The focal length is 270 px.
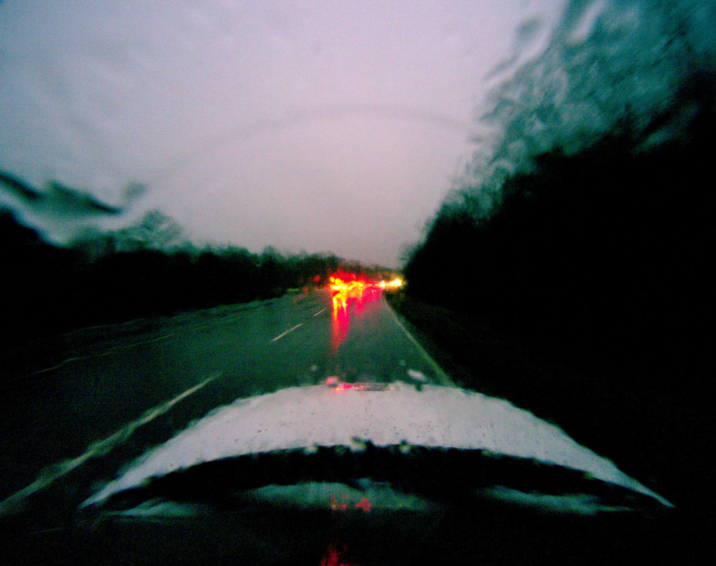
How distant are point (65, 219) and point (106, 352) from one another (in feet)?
60.0

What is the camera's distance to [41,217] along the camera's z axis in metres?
16.7

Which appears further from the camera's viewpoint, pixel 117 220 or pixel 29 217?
pixel 117 220

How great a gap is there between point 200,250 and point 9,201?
58.9ft

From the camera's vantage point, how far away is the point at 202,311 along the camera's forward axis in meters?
15.9

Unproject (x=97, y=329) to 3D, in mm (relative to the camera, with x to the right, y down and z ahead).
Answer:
(-9755, 1732, 9861)

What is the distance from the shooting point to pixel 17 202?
616 inches

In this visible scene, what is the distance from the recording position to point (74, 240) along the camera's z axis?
18841 mm

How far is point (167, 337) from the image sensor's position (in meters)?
8.10

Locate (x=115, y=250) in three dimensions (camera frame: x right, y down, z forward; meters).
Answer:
(-22.36, -2.77, 24.17)

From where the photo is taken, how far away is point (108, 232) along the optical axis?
86.7 ft

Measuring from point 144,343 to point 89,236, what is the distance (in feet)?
61.4

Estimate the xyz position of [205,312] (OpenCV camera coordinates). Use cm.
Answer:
(-940, 183, 1596)

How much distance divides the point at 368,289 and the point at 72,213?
36.3 meters

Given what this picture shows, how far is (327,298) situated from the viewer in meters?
75.4

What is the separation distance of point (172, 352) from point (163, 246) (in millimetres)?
28007

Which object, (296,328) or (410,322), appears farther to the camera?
(410,322)

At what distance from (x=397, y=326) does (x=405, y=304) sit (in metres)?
8.50

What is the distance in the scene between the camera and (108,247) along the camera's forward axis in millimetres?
24034

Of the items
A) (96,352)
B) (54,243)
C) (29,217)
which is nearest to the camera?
(96,352)

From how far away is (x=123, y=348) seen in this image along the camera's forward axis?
21.8 feet

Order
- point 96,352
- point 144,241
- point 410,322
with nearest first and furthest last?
point 96,352 → point 410,322 → point 144,241

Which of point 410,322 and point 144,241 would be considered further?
point 144,241
